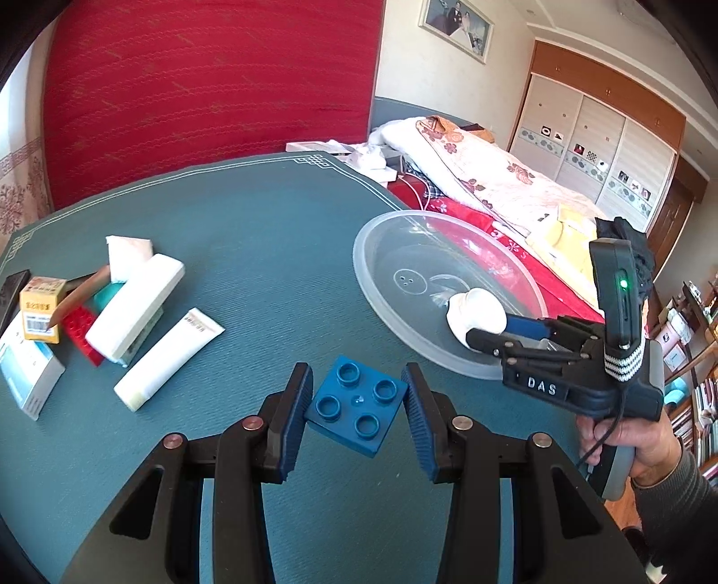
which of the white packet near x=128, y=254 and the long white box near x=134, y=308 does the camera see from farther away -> The white packet.
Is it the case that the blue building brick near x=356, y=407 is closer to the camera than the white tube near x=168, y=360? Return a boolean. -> True
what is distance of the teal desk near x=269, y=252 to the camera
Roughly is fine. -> 0.29 m.
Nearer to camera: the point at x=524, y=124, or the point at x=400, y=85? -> The point at x=400, y=85.
